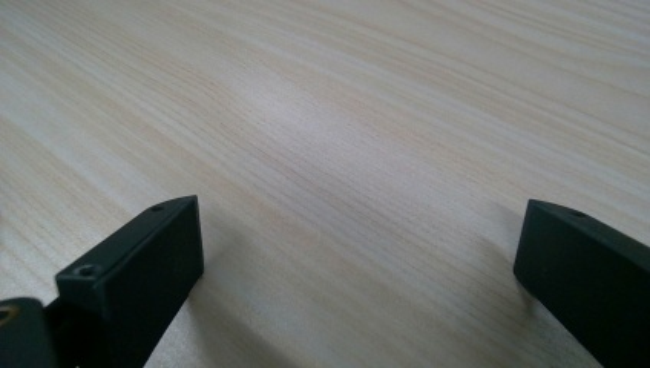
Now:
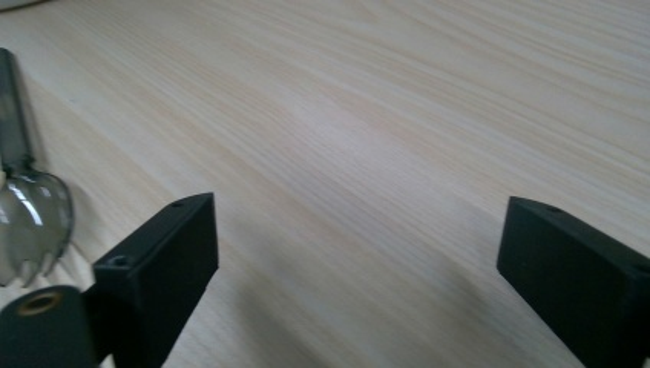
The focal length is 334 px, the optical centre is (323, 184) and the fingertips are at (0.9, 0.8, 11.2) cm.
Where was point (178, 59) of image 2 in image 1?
[102, 32]
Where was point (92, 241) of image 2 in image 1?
out of view
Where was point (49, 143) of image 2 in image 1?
out of view
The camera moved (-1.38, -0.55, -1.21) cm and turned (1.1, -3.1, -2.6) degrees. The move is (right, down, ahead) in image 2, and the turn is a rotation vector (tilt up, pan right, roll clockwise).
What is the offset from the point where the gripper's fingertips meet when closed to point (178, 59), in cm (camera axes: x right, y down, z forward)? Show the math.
Match in image 1: (102, 32)
Lens distortion: small
With the camera's turn undone = (102, 32) rotated by (-1.1, 3.1, 2.6) degrees = (135, 35)
Shift in x = 135 - 178 = -43 px
Pixels from centre = 135 - 323 = -188 px
Depth = (focal length * move right - pixels from centre * move ahead) / shift = (334 * (-1.38) - (-188) * (-1.21)) / (-43) = (-460.92 - 227.48) / (-43) = -688.4 / (-43) = 16.0 cm
Right of the camera = (x - centre x) * depth / focal length = (178 - 323) * 16.0 / 334 = -6.9 cm
Down from the camera = (y - centre y) * depth / focal length = (59 - 184) * 16.0 / 334 = -6.0 cm
From the fingertips = (right, down, depth) - fingertips = (-6.9, -6.0, 16.0) - (0.9, 0.8, 11.2) = (-7.8, -6.8, 4.8) cm
Would closing now pinch that exact spot? no
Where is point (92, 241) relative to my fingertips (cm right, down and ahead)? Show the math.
Match in image 1: out of view, so can't triangulate
Depth by eye ~ 11.9 cm
Right of the camera = (x - centre x) * depth / focal length = (92 - 323) * 11.9 / 334 = -8.2 cm
Down from the camera = (y - centre y) * depth / focal length = (241 - 184) * 11.9 / 334 = 2.0 cm
From the fingertips = (right, down, depth) - fingertips = (-8.2, 2.0, 11.9) - (0.9, 0.8, 11.2) = (-9.1, 1.2, 0.7) cm
Would closing now pinch that exact spot? no
